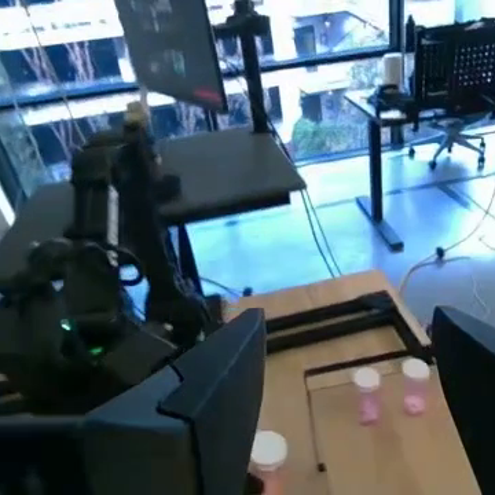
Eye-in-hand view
Lining up the fingers on the white cap seen at (270, 444) means moving them 4 cm to the left and 20 cm down.
The Euclidean distance from the gripper fingertips to the pink bottle seen at (367, 378) is 35 cm.
To be level with the white cap seen at (270, 444), the gripper must still advance 17 cm.
